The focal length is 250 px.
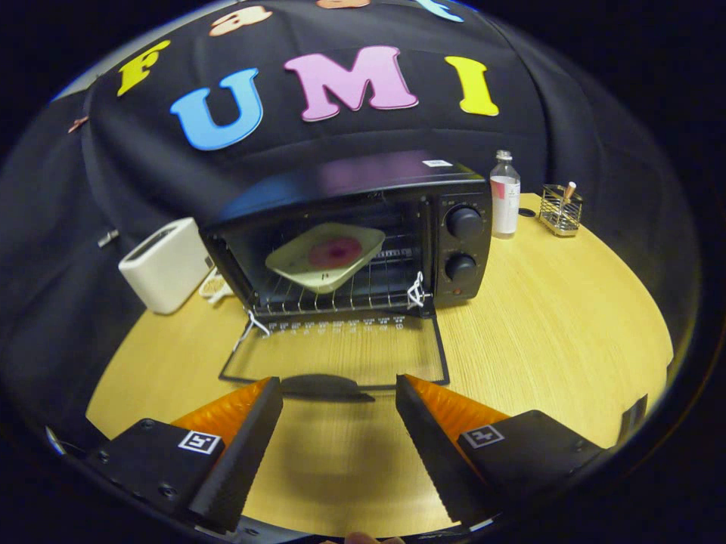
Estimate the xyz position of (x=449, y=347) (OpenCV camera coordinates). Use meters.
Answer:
(0.108, 0.104, 0.278)

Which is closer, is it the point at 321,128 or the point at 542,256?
the point at 542,256

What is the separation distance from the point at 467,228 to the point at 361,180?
122 millimetres

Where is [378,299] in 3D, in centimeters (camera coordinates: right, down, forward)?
(1.9, 3.7, 29.1)

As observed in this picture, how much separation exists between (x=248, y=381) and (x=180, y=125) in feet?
2.91

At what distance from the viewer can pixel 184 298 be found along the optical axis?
44.9cm

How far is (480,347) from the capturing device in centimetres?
27.0

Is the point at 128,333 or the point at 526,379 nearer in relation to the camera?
the point at 526,379

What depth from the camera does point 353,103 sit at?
572 mm

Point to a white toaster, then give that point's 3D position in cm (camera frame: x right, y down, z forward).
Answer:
(165, 264), at (-40.5, -2.3, 39.4)

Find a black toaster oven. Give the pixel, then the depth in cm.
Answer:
(448,249), 25.6 cm

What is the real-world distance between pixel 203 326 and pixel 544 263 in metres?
0.64

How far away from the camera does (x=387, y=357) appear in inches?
11.05

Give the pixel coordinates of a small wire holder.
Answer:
(560, 209)

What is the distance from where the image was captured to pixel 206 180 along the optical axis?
652 millimetres

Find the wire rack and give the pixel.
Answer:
[373,291]

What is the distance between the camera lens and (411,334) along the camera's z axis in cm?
30.4

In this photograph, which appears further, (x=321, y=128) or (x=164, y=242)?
(x=321, y=128)

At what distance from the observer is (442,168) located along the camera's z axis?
0.835 feet

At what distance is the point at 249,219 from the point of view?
0.778 ft

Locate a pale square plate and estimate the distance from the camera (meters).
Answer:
(327, 257), 0.309 meters

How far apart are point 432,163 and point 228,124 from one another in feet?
2.21

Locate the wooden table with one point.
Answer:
(547, 332)
